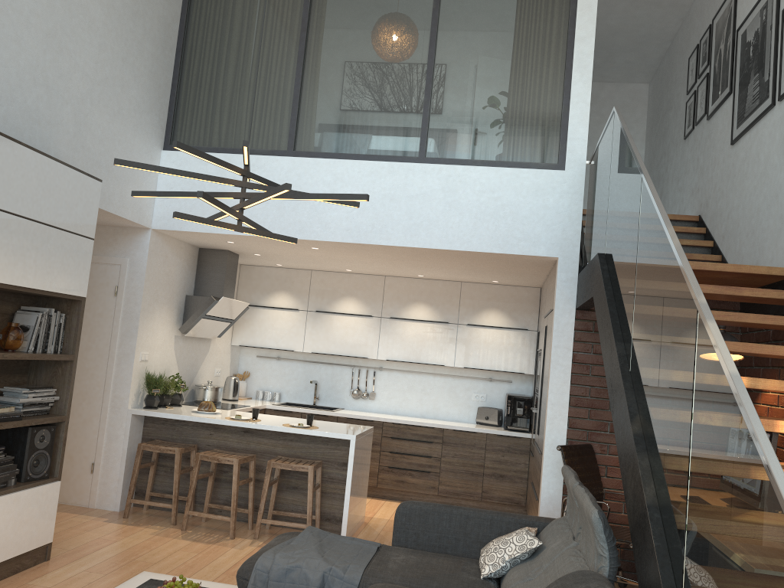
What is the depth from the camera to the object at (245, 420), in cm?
578.8
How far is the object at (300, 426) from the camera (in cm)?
567.5
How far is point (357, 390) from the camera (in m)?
7.81
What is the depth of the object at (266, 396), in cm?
797.2
